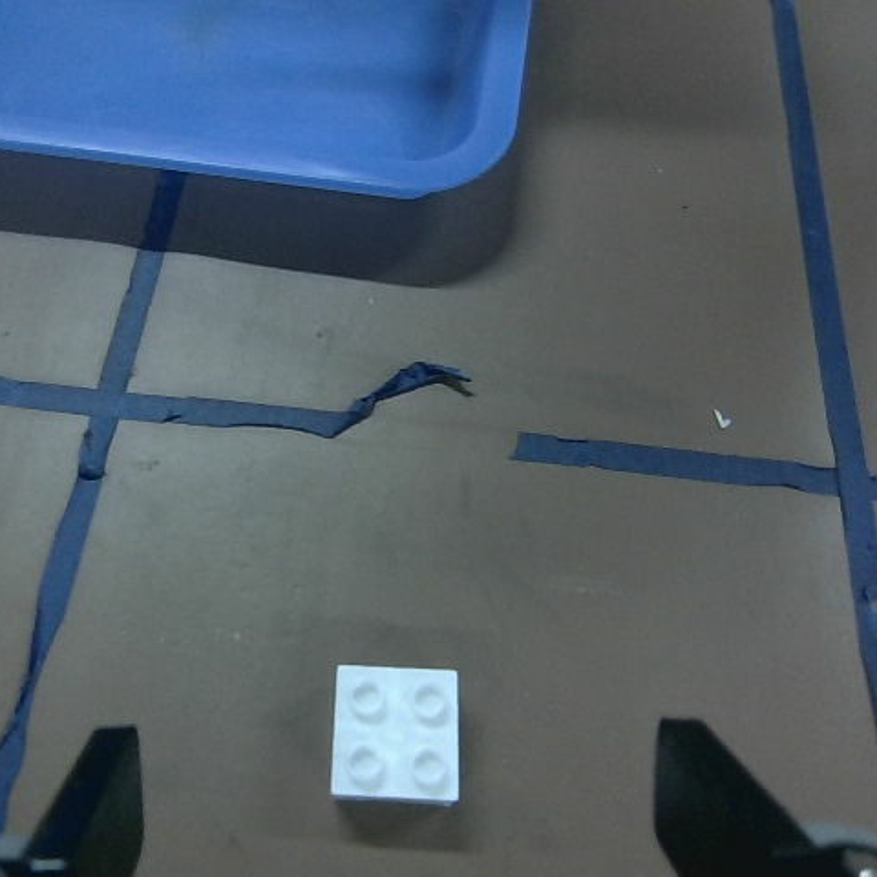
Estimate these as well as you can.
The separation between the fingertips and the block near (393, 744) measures 6 centimeters.
